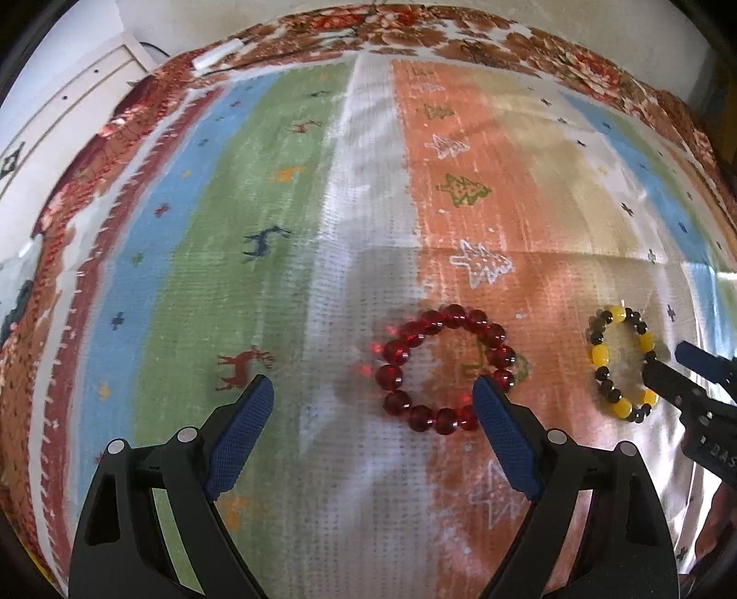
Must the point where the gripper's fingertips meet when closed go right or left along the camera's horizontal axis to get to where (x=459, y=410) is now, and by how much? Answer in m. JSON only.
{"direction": "right", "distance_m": 0.043}

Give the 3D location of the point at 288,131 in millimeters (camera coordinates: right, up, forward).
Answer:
(-88, 179, 245)

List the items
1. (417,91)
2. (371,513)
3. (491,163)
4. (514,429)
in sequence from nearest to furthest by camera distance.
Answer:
(514,429)
(371,513)
(491,163)
(417,91)

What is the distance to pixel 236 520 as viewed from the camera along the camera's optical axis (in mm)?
103

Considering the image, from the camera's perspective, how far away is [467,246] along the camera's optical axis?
0.17 m

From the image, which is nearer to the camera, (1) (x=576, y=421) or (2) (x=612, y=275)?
(1) (x=576, y=421)

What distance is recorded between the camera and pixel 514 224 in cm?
18.3

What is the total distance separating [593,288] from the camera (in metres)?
0.16

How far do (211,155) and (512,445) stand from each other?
0.34m

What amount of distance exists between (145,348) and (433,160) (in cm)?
26.7

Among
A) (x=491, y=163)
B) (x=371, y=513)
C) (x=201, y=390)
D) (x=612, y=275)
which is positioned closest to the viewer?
(x=371, y=513)

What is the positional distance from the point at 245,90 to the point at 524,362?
51.1cm

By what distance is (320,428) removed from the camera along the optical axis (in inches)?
5.02

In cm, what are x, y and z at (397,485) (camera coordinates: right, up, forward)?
(1.1, -8.6, 11.5)

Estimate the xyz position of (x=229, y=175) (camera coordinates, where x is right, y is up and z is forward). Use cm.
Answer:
(-13.2, 11.8, 21.6)

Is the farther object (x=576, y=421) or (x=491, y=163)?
(x=491, y=163)

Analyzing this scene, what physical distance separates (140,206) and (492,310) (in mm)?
345

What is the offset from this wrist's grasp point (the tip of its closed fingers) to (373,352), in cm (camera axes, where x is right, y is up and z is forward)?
(0.0, 1.0, 1.4)

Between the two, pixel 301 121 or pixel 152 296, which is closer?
pixel 152 296

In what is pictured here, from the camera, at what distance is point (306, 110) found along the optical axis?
0.26 meters

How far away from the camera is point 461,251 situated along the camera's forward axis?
17.4 cm

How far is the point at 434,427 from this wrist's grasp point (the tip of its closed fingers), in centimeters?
3.9

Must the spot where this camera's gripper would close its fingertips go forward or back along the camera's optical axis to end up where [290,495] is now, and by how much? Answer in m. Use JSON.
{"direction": "back", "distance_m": 0.019}

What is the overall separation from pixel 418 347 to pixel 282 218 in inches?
5.04

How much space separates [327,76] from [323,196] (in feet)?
0.93

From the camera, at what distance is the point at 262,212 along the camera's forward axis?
19.1 centimetres

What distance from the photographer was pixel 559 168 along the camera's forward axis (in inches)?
8.41
